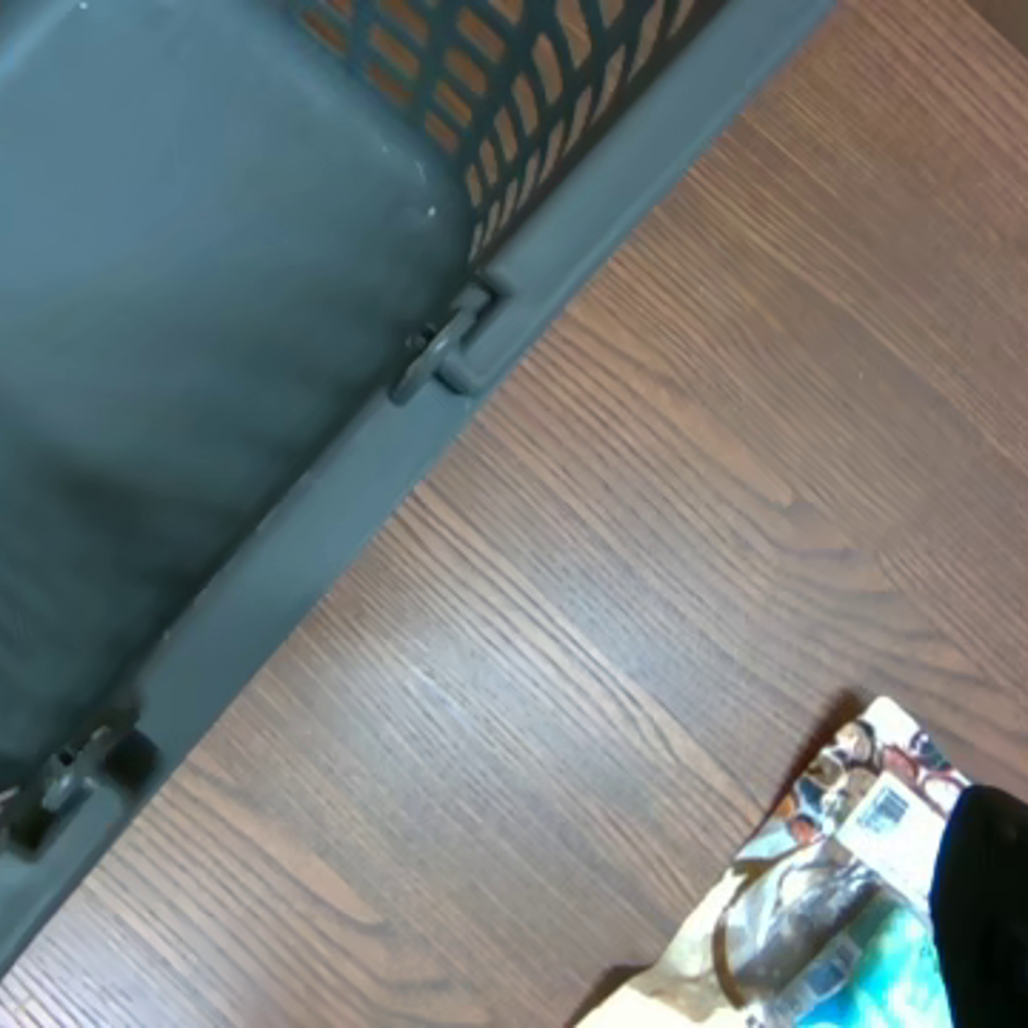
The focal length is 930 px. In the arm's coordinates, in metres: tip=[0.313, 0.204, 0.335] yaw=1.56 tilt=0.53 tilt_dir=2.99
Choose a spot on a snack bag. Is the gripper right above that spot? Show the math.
Snack bag: at (809, 900)
Going straight down, the gripper lands at: (320, 640)
Gap right in the image ≈ 0.234 m
Gap up in the image ≈ -0.121 m
Image right, in the arm's axes = (cos(yaw), sin(yaw)) = (cos(1.56), sin(1.56)) = (0.011, 1.000)
Image up, in the arm's axes = (-sin(yaw), cos(yaw)) = (-1.000, 0.011)
Move = gap right × image right + gap up × image up = 0.234 × (0.011, 1.000) + (-0.121) × (-1.000, 0.011) = (0.124, 0.233) m
New position = tip + move = (0.313, 0.204) + (0.124, 0.233) = (0.437, 0.437) m
Distance to move = √(0.124² + 0.233²) = 0.264 m
Lined up (within 0.02 m)? 0.264 ≥ 0.02, so no
